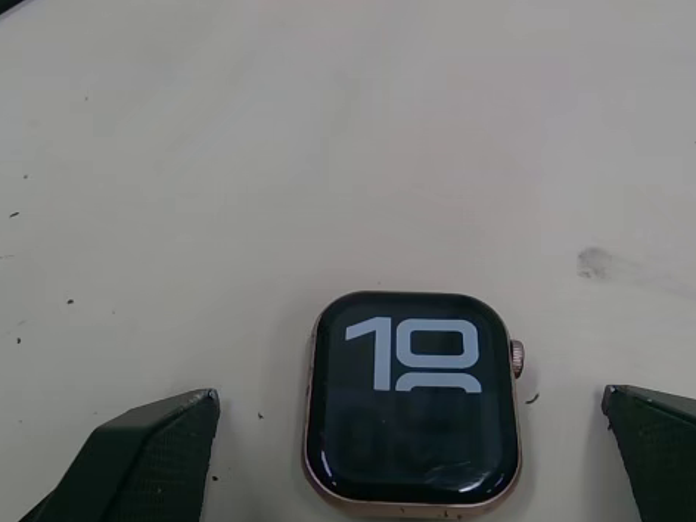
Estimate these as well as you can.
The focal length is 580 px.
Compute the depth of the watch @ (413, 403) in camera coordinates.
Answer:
Approximately 9.5cm.
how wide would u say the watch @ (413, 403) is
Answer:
Approximately 3.5cm.
